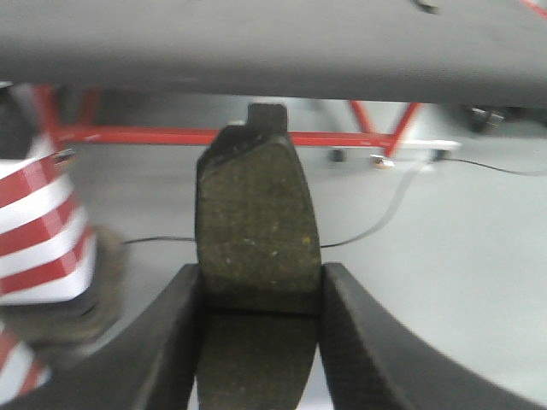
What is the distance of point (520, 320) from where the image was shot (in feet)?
4.69

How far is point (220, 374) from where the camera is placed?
11.7 centimetres

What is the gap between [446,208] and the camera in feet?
5.83

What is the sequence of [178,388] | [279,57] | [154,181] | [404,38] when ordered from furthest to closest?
[154,181] → [404,38] → [279,57] → [178,388]

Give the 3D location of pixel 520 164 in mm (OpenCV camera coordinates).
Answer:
(1262, -112, 2073)

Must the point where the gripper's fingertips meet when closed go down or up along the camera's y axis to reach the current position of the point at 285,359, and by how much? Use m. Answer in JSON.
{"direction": "down", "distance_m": 0.018}

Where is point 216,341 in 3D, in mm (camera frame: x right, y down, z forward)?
(-12, 42, 116)

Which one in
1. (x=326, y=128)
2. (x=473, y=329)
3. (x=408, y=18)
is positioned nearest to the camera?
(x=408, y=18)

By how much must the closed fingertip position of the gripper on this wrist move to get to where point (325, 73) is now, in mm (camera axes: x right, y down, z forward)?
(110, -229, 617)

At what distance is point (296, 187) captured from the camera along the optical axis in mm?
109

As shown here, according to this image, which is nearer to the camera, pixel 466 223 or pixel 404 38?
pixel 404 38

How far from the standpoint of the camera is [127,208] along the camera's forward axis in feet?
5.03

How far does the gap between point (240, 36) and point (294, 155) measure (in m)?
0.68

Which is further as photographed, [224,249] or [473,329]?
[473,329]

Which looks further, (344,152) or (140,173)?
(344,152)

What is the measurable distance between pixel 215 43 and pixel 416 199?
133.2 centimetres

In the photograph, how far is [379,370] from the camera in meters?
0.07

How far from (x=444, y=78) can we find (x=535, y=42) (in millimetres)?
281

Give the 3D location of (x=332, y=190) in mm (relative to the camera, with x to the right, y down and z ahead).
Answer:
(292, 12, 1758)

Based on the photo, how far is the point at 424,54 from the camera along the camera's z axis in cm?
79.4

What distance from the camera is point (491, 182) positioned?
6.370 ft

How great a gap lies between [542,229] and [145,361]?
2.08 m

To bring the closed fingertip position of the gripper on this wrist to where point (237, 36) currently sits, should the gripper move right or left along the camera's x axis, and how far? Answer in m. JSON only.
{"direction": "left", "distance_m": 0.044}

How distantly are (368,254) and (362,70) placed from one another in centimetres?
93.6

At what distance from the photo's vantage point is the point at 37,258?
33.60 inches

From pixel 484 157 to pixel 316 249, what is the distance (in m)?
2.24

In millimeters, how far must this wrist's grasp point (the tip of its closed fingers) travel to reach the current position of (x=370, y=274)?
1434
